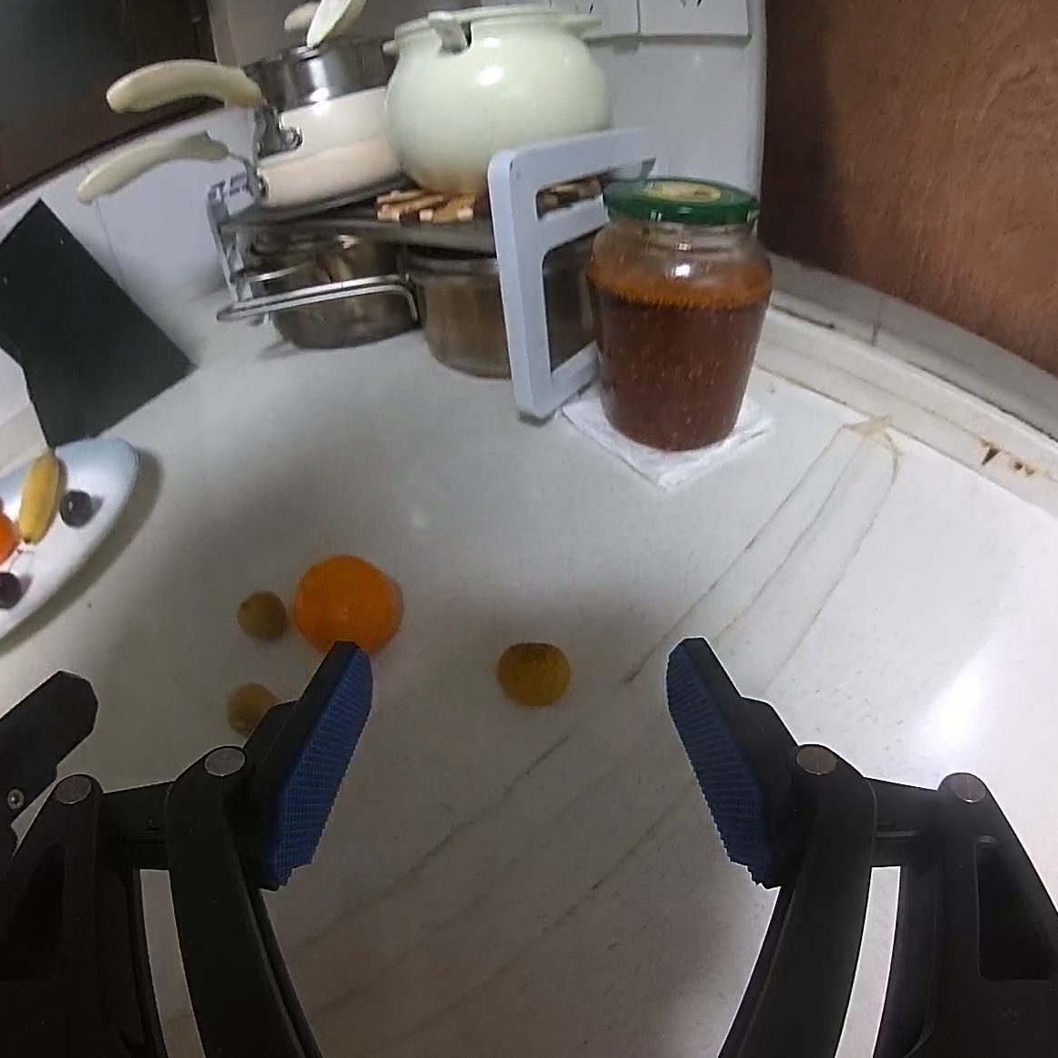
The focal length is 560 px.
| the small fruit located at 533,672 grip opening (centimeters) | 2.9 |
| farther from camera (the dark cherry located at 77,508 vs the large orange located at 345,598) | dark cherry |
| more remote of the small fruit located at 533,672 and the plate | plate |
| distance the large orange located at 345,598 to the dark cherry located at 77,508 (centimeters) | 26.0 |
